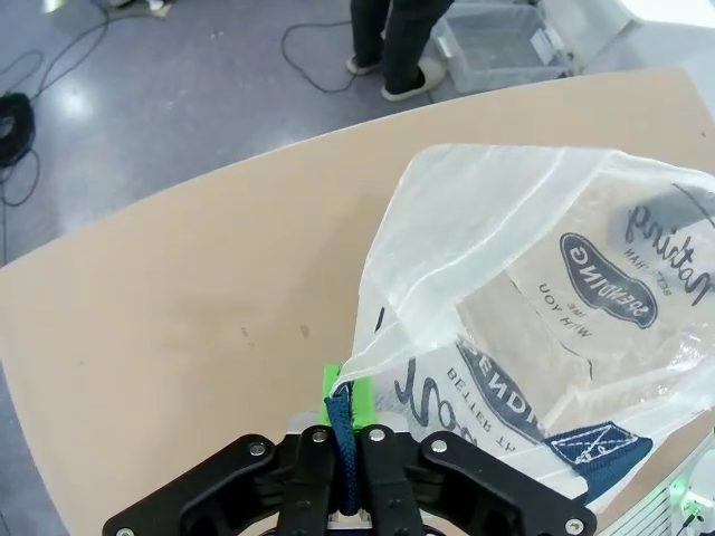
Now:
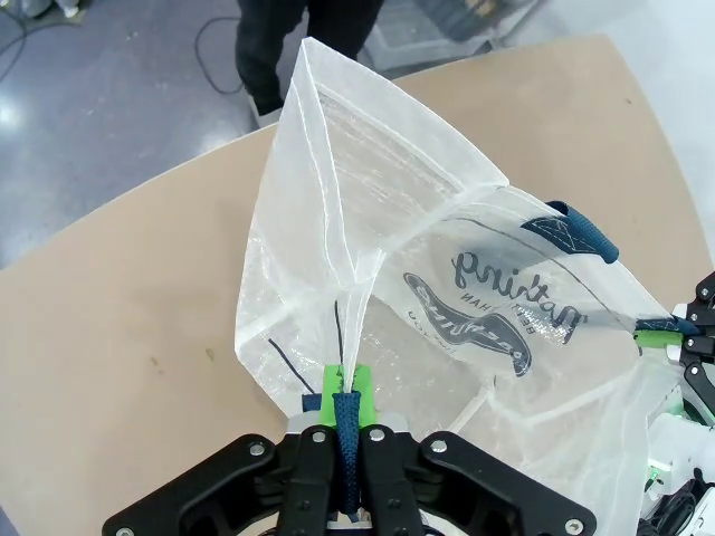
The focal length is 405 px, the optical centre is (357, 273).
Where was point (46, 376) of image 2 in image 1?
[118, 337]
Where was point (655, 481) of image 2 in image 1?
[695, 518]
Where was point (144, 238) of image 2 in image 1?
[248, 208]
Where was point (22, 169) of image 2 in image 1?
[95, 150]
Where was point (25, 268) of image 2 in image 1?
[112, 224]
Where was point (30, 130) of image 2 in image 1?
[106, 113]
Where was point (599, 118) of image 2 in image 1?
[680, 148]
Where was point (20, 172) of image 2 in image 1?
[92, 153]
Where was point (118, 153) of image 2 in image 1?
[196, 146]
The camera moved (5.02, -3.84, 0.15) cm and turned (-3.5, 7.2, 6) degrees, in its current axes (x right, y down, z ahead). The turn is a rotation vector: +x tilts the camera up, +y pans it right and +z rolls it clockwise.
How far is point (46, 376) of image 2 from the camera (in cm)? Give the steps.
In image 1: (118, 337)
Lens distortion: too large to triangulate
Depth by eye ≈ 33.3 cm
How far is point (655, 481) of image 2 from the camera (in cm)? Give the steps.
In image 1: (695, 518)
Lens distortion: too large to triangulate
Depth by eye ≈ 63.7 cm
